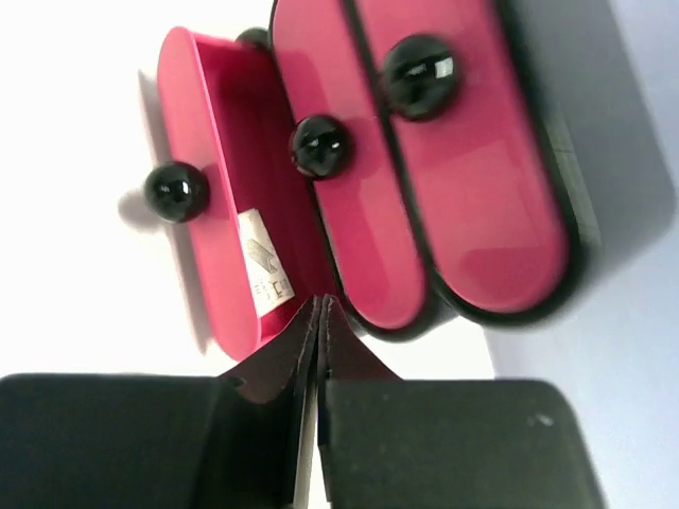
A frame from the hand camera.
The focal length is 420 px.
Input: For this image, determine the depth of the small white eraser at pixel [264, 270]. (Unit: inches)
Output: 9.1 inches.
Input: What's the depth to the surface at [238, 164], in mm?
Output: 255 millimetres.
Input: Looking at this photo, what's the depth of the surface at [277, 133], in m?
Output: 0.279 metres.
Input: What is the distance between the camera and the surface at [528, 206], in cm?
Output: 13.9 centimetres.
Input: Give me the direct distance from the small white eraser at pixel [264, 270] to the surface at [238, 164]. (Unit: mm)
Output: 72 millimetres.
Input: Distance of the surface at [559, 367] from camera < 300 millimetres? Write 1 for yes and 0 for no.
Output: 0
